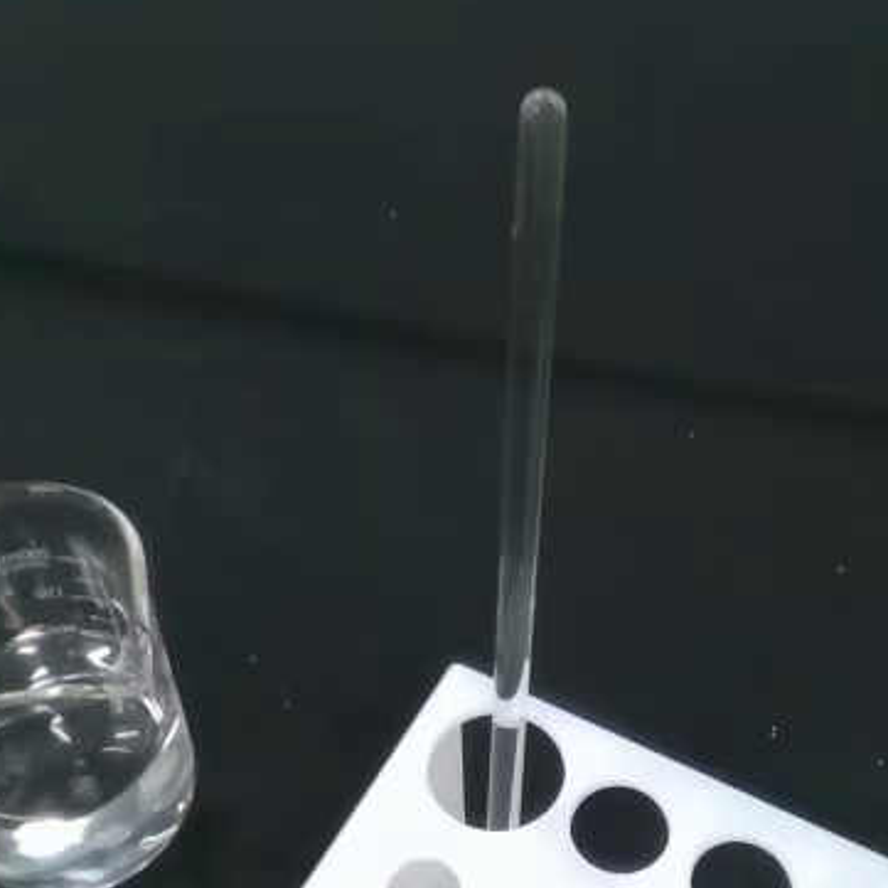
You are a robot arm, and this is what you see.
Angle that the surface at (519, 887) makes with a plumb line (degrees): 89
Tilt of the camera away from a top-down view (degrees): 42
